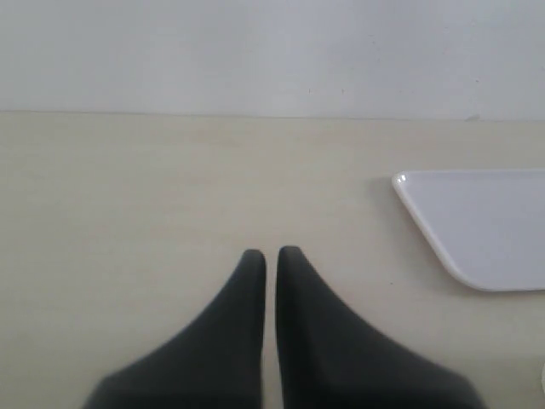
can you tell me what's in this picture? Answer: a pale tabletop against a whitish wall, with a light grey tray at the right and two dark gripper fingers reaching in from the bottom.
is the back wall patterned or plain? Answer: plain, no obvious pattern
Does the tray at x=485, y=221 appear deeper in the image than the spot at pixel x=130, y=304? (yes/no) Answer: Yes
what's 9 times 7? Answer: 63
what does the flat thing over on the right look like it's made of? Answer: smooth plastic, it seems
